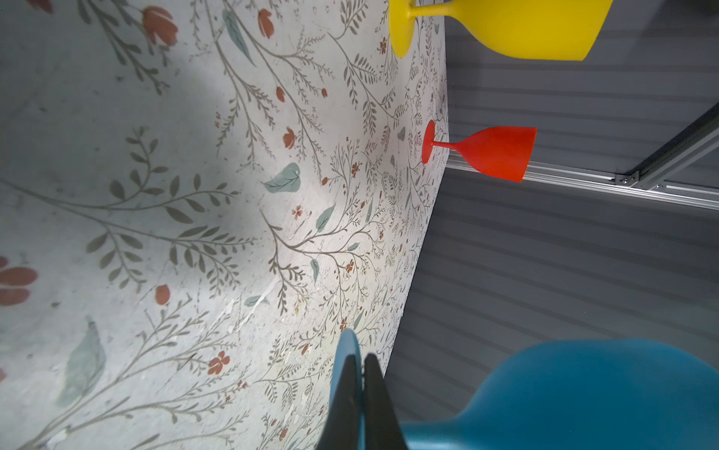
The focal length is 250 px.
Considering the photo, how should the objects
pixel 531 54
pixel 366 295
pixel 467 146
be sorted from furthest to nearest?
pixel 467 146, pixel 366 295, pixel 531 54

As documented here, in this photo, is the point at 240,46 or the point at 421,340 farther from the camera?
the point at 421,340

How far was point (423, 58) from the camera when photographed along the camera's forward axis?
35.6cm

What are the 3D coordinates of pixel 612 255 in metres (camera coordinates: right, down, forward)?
(0.606, 0.068, 0.604)

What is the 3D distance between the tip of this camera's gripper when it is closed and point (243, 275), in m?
0.097

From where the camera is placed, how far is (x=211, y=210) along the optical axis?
12.8 cm

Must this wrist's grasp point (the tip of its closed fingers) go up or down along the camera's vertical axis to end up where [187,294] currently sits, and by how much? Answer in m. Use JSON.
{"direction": "up", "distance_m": 0.019}

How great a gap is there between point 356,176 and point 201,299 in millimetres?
171

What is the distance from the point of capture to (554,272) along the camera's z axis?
2.076ft

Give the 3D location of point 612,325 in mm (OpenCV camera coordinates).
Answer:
(571, 211, 569)

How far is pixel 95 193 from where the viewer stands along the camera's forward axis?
0.088 meters

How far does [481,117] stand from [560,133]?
17.3 centimetres

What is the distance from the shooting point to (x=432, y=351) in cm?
67.3

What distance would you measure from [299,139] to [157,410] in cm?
16.1

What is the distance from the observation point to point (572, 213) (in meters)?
0.657

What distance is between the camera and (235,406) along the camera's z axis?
176 mm

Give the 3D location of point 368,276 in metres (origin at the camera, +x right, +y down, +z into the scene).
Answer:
(0.012, 0.068, 0.359)

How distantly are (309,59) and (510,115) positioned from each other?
23.01 inches

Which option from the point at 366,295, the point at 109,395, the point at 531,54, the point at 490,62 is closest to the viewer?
the point at 109,395

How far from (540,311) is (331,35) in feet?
2.357

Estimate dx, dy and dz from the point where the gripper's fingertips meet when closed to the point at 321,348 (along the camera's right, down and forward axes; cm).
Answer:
(-4.2, 7.5, 18.2)

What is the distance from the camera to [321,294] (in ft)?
0.822

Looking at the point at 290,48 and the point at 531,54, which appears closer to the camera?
the point at 290,48

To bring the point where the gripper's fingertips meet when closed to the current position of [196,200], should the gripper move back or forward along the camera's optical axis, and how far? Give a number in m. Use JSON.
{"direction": "forward", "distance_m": 0.026}

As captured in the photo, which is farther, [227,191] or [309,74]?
[309,74]

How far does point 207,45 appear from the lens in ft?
0.356

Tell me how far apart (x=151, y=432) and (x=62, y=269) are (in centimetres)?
9.2
